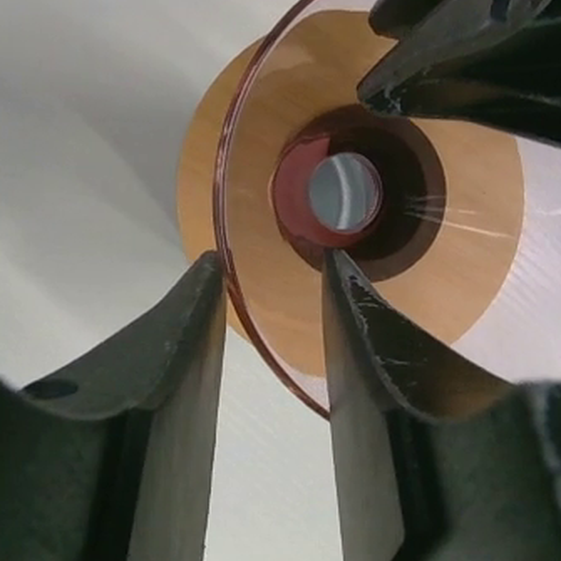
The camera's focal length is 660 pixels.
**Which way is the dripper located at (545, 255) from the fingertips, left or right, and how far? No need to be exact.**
right: 9 centimetres

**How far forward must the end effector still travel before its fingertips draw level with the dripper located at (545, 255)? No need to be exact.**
4 centimetres

